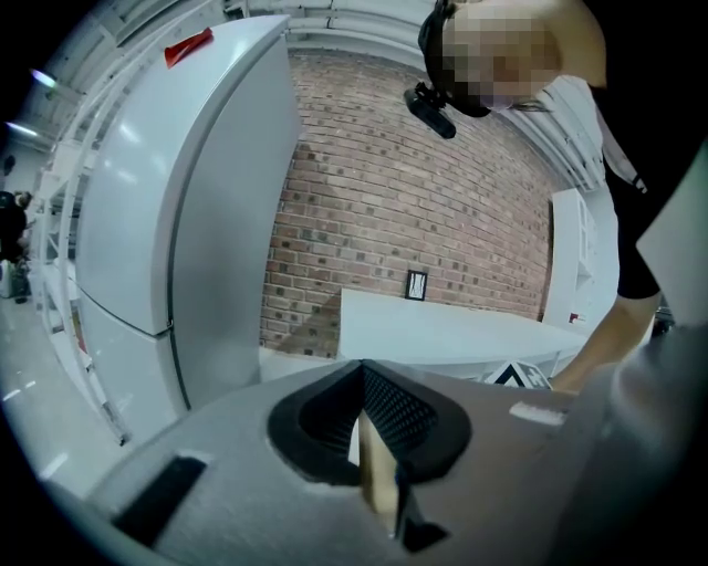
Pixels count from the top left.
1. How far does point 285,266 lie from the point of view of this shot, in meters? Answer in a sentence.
From the lens, point 285,266 is about 0.770 m away.
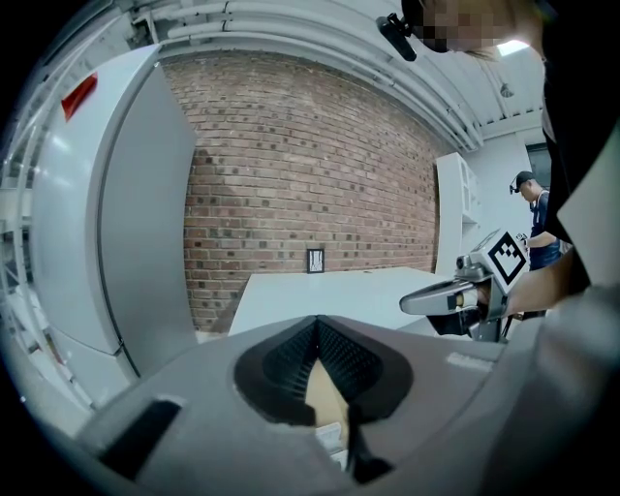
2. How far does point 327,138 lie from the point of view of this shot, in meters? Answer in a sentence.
From the lens, point 327,138 is about 0.874 m away.
